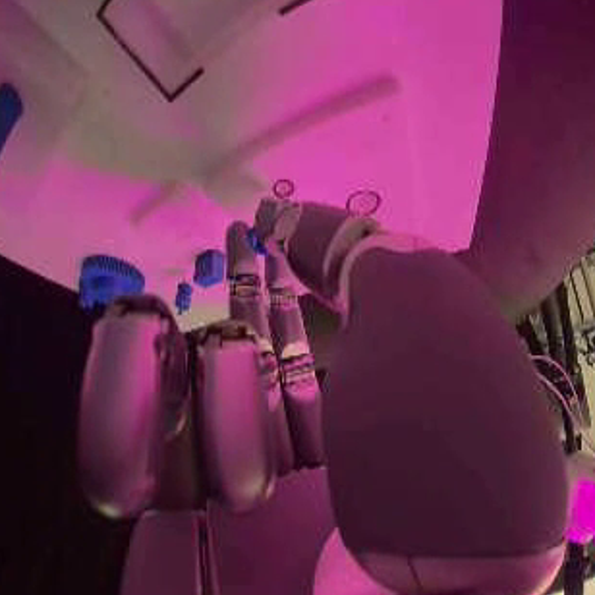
Camera-to-point x=170, y=244 range in inches?

approximately 7.4 inches

Estimate the distance that separates point x=267, y=147 and point x=406, y=174. [inches]

approximately 3.2 inches

Who's closer to the camera, point x=207, y=169 or point x=462, y=221?

point x=207, y=169

Point x=267, y=147 vs point x=354, y=39, which is nearer the lens?

point x=354, y=39

